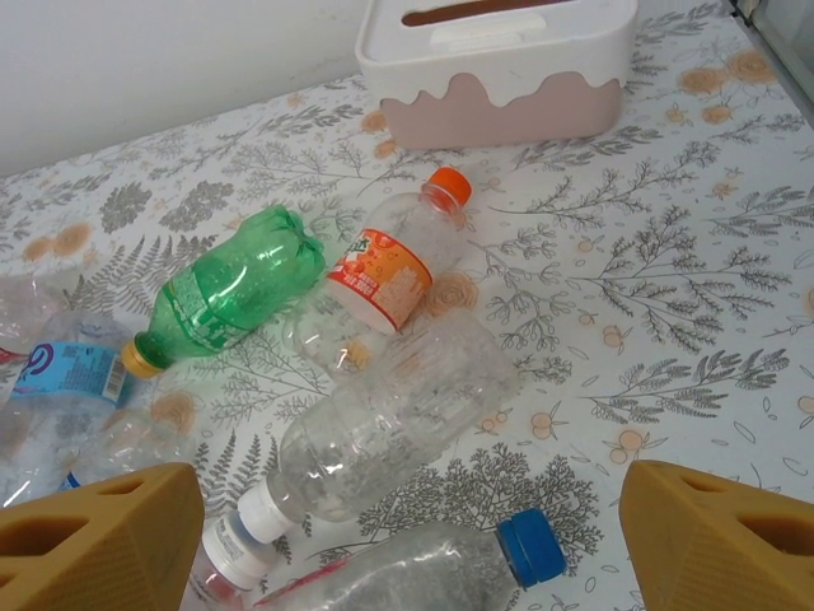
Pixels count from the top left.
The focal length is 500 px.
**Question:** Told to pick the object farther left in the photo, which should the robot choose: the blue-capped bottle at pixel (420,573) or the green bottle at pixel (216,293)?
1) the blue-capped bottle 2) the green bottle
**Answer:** 2

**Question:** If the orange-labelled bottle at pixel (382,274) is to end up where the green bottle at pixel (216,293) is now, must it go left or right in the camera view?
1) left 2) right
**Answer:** 1

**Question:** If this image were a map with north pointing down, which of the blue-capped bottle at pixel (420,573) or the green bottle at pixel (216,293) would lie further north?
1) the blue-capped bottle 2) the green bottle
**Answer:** 1

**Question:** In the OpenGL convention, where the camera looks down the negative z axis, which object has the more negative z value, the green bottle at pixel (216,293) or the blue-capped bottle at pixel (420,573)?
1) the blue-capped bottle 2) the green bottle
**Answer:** 2

